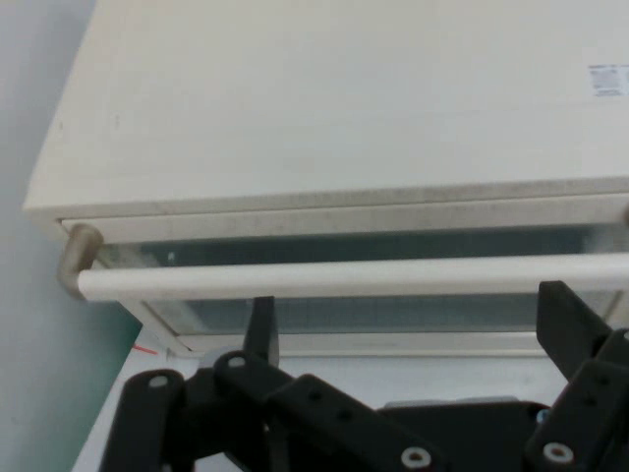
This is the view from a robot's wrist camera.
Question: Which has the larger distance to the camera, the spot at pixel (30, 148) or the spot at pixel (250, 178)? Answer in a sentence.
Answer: Of the spot at pixel (30, 148) and the spot at pixel (250, 178), the more remote from the camera is the spot at pixel (30, 148).

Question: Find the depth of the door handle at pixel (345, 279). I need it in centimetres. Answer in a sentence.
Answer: The distance from the camera to the door handle at pixel (345, 279) comes out to 35.5 cm.

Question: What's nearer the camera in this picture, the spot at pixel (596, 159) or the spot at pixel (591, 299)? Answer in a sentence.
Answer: Of the two, the spot at pixel (596, 159) and the spot at pixel (591, 299), the one nearest the camera is the spot at pixel (596, 159).

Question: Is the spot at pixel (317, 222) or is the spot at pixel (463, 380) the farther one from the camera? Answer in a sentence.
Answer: Seen from the camera, of the spot at pixel (317, 222) and the spot at pixel (463, 380) the further one is the spot at pixel (463, 380).

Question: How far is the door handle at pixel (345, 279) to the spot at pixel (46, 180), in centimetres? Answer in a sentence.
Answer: A straight line from the door handle at pixel (345, 279) to the spot at pixel (46, 180) would be 22.8 cm long.

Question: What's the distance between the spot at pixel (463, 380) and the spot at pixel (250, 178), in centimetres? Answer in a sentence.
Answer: distance from the spot at pixel (463, 380) to the spot at pixel (250, 178) is roughly 34.8 cm

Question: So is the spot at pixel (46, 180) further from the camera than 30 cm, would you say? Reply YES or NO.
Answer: YES

